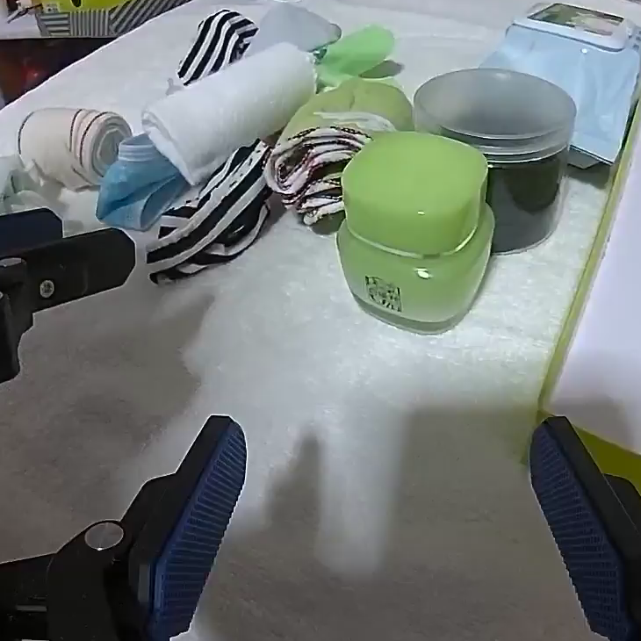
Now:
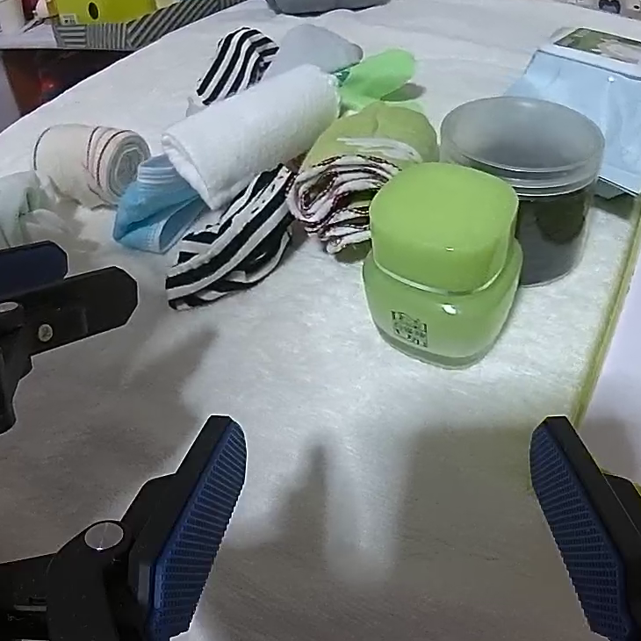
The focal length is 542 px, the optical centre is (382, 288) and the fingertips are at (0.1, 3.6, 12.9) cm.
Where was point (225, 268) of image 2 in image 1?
[204, 241]
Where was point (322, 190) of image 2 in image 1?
[298, 163]
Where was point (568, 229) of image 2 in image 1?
[542, 197]
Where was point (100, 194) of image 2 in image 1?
[83, 175]
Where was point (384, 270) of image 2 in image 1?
[357, 236]
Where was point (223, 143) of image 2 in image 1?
[202, 120]
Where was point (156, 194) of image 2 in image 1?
[137, 171]
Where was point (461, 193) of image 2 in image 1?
[431, 160]
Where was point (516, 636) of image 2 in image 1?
[501, 600]
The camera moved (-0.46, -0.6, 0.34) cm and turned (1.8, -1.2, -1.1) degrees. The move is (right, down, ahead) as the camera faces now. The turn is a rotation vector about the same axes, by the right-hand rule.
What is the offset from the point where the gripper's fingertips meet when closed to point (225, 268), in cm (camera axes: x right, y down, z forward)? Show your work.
Match in image 1: (204, 241)
Lens distortion: too large to triangulate
Estimated depth ≈ 22.0 cm
Right of the camera ≈ -6.6 cm
Down from the camera ≈ -0.9 cm
Offset = (right, down, depth) − fingertips = (-6.6, -0.9, 22.0) − (0.1, 3.6, 12.9) = (-6.7, -4.5, 9.1) cm
Would closing now pinch that exact spot? no
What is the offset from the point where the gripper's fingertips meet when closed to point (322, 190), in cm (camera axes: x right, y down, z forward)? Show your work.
Match in image 1: (298, 163)
Lens distortion: too large to triangulate
Estimated depth ≈ 22.1 cm
Right of the camera = (x − centre x) × depth ÷ focal length = (322 − 382) × 22.1 ÷ 542 = -2.4 cm
Down from the camera = (y − centre y) × depth ÷ focal length = (190 − 288) × 22.1 ÷ 542 = -4.0 cm
Offset = (right, down, depth) − fingertips = (-2.4, -4.0, 22.1) − (0.1, 3.6, 12.9) = (-2.5, -7.6, 9.2) cm
Would closing now pinch that exact spot? no
